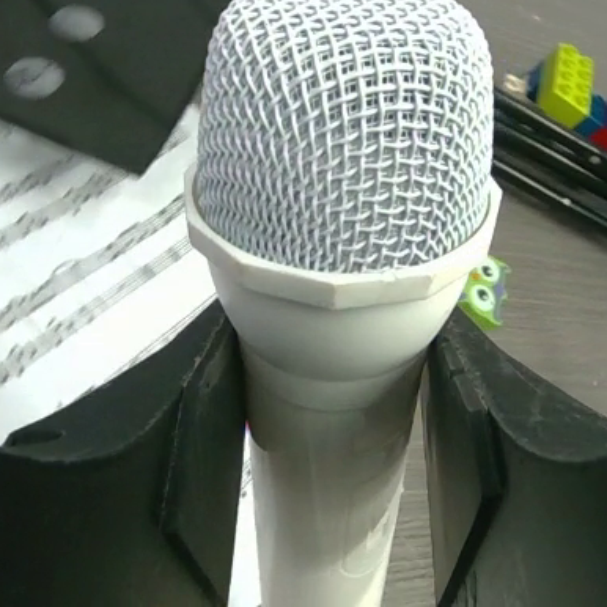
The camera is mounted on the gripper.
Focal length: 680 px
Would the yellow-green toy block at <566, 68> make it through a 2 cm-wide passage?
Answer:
No
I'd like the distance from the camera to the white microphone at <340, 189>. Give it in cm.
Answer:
About 8.4 cm.
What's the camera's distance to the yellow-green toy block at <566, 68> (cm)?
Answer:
Around 50.3 cm.
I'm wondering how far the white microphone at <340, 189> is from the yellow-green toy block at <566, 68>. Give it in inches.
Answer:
That's roughly 18.3 in.
